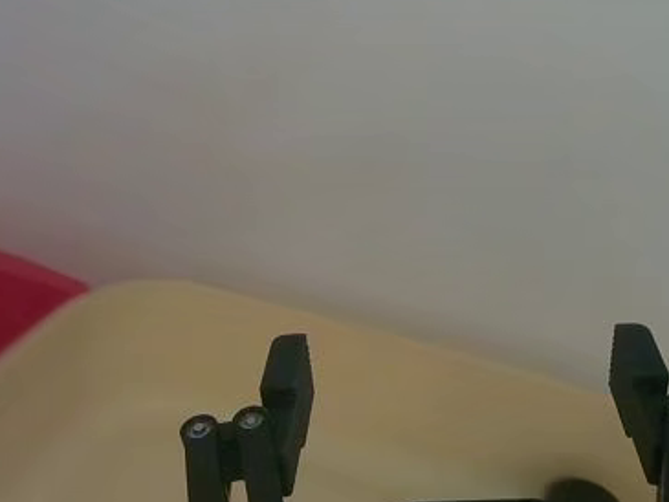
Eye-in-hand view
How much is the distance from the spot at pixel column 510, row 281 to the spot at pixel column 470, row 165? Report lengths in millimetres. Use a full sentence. A straight line from the spot at pixel column 510, row 281 to the spot at pixel column 470, row 165 would be 75 mm long.
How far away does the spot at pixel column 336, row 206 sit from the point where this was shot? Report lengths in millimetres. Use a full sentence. The spot at pixel column 336, row 206 is at a depth of 429 mm.
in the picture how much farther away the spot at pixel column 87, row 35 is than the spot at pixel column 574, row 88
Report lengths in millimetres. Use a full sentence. The depth of the spot at pixel column 87, row 35 minus the depth of the spot at pixel column 574, row 88 comes out to 57 mm.
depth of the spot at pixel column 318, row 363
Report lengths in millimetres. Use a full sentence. The photo places the spot at pixel column 318, row 363 at a depth of 414 mm.
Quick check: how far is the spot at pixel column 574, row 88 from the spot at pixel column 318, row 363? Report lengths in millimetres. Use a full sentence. Measured point to point, the spot at pixel column 574, row 88 and the spot at pixel column 318, row 363 are 205 mm apart.
